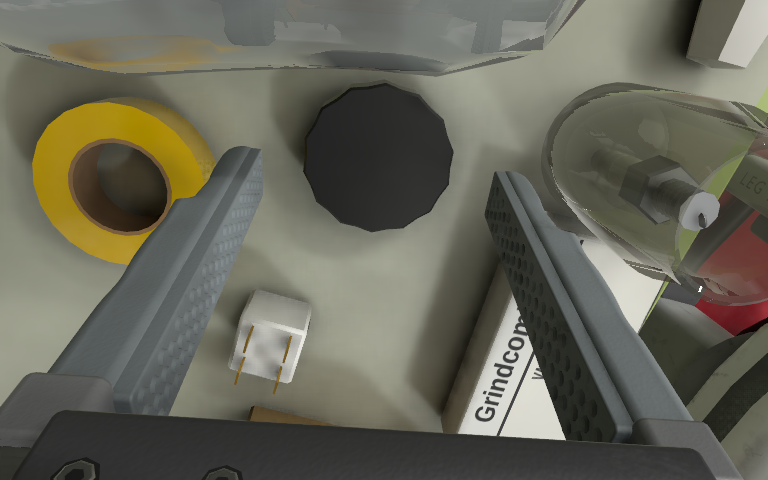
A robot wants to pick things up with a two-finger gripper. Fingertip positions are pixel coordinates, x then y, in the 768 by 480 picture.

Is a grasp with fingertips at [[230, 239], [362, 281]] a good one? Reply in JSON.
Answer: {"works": false, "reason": "misses"}

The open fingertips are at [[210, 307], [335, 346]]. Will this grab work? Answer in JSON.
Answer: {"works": true}

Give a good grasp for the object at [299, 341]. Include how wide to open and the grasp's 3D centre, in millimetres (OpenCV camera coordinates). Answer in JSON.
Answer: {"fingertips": [[217, 314], [327, 343]], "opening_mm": 51, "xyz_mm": [-50, 40, 228]}

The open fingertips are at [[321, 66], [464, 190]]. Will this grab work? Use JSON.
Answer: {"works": true}

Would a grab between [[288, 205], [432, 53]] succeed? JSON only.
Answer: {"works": true}

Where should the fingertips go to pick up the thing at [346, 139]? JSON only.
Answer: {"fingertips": [[279, 160], [476, 146]]}

